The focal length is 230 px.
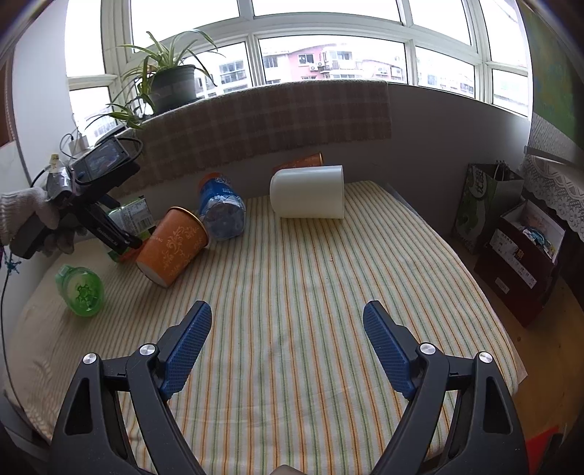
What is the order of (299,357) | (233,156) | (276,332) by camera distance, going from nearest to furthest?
(299,357) < (276,332) < (233,156)

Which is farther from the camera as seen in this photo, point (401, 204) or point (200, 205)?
point (401, 204)

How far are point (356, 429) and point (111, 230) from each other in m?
0.33

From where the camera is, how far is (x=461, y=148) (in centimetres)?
41.6

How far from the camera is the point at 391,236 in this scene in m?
0.27

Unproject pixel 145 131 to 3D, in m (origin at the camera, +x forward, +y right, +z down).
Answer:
(0.325, -0.271, -0.210)

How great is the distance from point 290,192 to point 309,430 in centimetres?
26.0

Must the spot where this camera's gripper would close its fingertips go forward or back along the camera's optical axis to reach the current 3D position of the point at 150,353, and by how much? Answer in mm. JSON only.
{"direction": "back", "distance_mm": 65}

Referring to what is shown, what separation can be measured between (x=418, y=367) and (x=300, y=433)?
11.0 centimetres

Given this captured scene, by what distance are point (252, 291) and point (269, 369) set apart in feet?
0.29

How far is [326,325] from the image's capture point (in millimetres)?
186

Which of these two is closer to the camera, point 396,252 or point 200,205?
point 396,252

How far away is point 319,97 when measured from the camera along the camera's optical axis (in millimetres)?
340

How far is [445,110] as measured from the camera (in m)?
0.36

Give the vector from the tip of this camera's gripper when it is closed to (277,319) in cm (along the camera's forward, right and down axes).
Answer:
(6.8, -1.0, 3.3)

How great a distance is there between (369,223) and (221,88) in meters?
1.06

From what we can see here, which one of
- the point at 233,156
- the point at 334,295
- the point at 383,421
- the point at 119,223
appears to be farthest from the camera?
the point at 233,156

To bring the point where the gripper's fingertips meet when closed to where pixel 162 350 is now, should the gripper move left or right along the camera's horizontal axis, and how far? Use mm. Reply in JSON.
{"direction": "left", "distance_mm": 48}

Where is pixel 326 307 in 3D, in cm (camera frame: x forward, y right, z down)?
(20.0, 3.6, 6.0)

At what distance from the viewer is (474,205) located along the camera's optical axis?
0.46 m

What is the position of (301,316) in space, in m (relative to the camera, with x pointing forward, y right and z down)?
(0.196, 0.012, 0.067)

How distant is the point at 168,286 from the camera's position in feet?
0.78

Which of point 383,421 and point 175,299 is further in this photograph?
point 175,299

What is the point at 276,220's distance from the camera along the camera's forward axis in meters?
0.33

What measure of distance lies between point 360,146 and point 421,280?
0.30 meters

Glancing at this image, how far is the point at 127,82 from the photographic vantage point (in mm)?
702

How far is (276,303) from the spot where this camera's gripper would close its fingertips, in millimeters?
87
